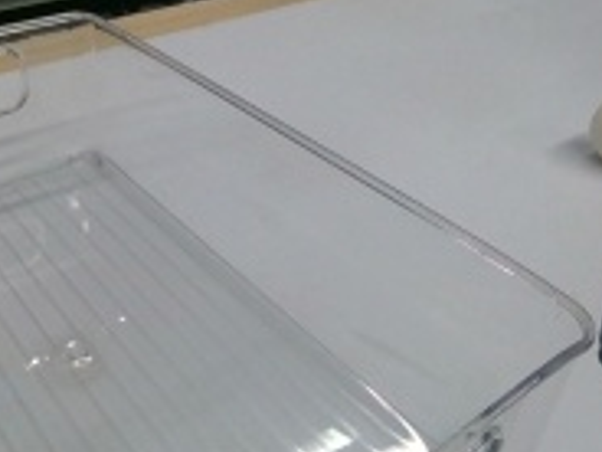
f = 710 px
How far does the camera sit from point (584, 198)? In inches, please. 15.3
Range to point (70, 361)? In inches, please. 10.1
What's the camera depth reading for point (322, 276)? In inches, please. 11.2
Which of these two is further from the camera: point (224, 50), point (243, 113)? point (224, 50)
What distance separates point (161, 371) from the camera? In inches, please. 10.2
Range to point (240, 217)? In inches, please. 12.9
